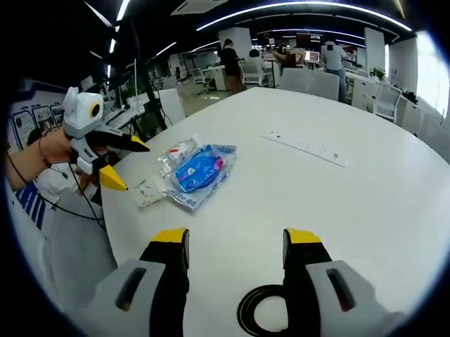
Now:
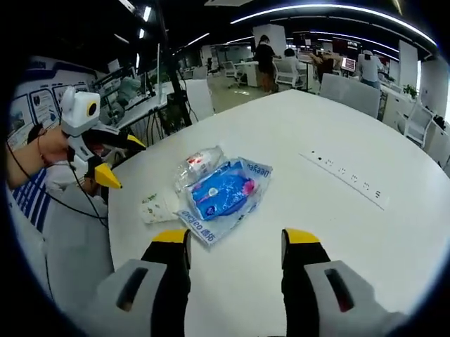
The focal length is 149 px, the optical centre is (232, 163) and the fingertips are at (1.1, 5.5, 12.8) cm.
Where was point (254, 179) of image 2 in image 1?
[222, 156]
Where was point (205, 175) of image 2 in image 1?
[184, 161]
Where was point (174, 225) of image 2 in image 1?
[163, 203]
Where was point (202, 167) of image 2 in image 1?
[180, 155]
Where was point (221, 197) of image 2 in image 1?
[198, 174]
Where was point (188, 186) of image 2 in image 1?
[171, 171]
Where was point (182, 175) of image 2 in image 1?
[165, 162]
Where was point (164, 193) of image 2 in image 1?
[153, 177]
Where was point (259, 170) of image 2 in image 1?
[226, 151]
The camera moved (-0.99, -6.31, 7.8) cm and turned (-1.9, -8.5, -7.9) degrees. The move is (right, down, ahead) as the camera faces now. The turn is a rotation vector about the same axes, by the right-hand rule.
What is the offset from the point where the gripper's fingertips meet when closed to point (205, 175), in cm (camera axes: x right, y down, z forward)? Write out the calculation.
Same point in image 1: (184, 161)
Lens distortion: small
Without the rotation = (184, 161) rotated by (1.9, 8.5, 7.9) degrees = (208, 151)
Parallax in y = 151 − 175 = -24 px
Pixels from centre = 151 − 163 = -12 px
Depth = (focal length × move down − pixels from centre × move ahead) ÷ parallax = (149 × (-6.31) − (-12) × 7.8) ÷ (-24) = (-940.19 − (-93.6)) ÷ (-24) = -846.59 ÷ (-24) = 35.3 cm
Right of the camera = (x − centre x) × depth ÷ focal length = (205 − 232) × 35.3 ÷ 149 = -6.4 cm
Down from the camera = (y − centre y) × depth ÷ focal length = (175 − 163) × 35.3 ÷ 149 = 2.8 cm
From the fingertips = (right, down, depth) − fingertips = (-6.4, 2.8, 35.3) − (1.1, 5.5, 12.8) = (-7.5, -2.7, 22.5) cm
If I closed now, would that point be between the fingertips? no
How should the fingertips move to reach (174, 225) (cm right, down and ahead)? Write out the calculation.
Same point in image 1: (163, 203)
Lens distortion: too large to triangulate
Estimated depth ≈ 28.0 cm
Right of the camera ≈ -12.5 cm
Down from the camera ≈ 13.0 cm
From the fingertips = (right, down, depth) − fingertips = (-12.5, 13.0, 28.0) − (1.1, 5.5, 12.8) = (-13.6, 7.5, 15.2) cm
If I closed now, would that point be between the fingertips? no
